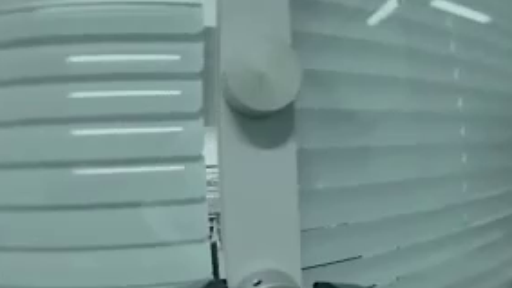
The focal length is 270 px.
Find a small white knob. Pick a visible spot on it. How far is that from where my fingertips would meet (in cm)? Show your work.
Where the fingertips would meet: pixel (290, 277), depth ~ 11.0 cm
Small white knob: pixel (261, 73), depth ~ 8.8 cm
Forward = object depth - fingertip depth = 8.8 - 11.0 = -2.2 cm
Right of the fingertips ~ -1.1 cm
Down from the fingertips ~ -7.9 cm
Distance = sqrt(forward**2 + right**2 + down**2) = sqrt((-2.2)**2 + (-1.1)**2 + (-7.9)**2) = 8.3 cm
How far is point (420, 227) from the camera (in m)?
0.15
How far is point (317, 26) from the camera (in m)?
0.14
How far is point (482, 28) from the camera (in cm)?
18.6
